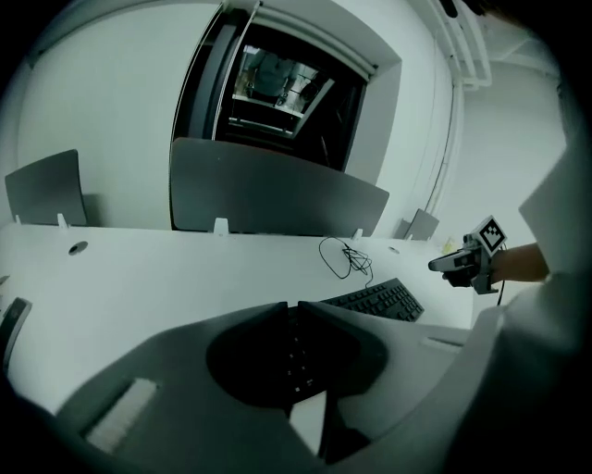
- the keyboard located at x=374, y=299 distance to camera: 26 centimeters
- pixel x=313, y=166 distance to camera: 38 centimeters
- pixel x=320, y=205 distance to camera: 47 centimeters
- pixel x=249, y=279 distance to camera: 28 centimeters
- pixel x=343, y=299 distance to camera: 25 centimeters
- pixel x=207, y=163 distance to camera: 28 centimeters
